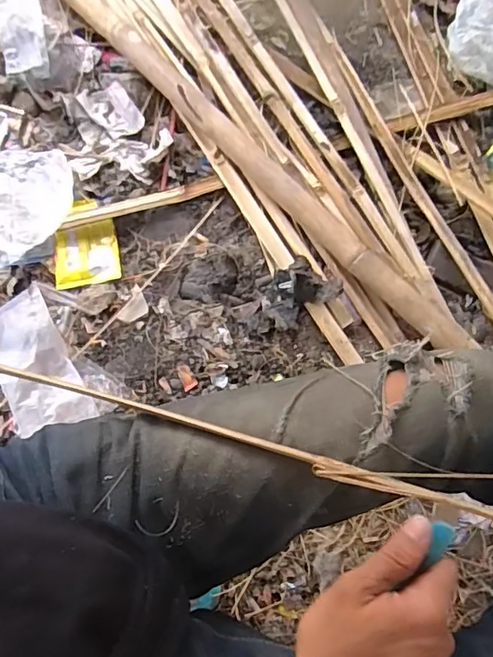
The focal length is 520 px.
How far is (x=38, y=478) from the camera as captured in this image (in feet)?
1.35

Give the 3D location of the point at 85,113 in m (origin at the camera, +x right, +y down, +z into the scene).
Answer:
(-0.264, -0.342, 0.929)

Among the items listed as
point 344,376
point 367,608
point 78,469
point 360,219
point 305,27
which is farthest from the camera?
point 305,27

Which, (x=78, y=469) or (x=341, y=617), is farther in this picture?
(x=78, y=469)

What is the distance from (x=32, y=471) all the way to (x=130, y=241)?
1.714ft

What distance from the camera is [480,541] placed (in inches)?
27.28

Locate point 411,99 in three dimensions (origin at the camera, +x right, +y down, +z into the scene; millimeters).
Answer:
(285, -384, 976)

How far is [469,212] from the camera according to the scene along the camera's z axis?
34.92 inches

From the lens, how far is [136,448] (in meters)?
0.43

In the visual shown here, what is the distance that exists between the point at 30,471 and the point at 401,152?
0.75 meters

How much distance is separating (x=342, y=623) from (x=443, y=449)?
0.19m

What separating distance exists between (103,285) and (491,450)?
2.016 ft

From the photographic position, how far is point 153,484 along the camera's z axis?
415 millimetres

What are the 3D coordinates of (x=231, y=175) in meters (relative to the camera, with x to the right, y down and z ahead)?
(-0.023, -0.237, 0.892)

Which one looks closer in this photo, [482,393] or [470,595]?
[482,393]

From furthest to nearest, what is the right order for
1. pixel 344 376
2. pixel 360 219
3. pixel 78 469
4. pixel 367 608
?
pixel 360 219, pixel 344 376, pixel 78 469, pixel 367 608

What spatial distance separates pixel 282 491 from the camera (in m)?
0.42

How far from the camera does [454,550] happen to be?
686 mm

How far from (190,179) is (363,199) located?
28.7 centimetres

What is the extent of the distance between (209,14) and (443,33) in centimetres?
42.6

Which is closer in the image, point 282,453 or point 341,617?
point 341,617

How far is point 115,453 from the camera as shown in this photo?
429 millimetres

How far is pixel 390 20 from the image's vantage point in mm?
1017
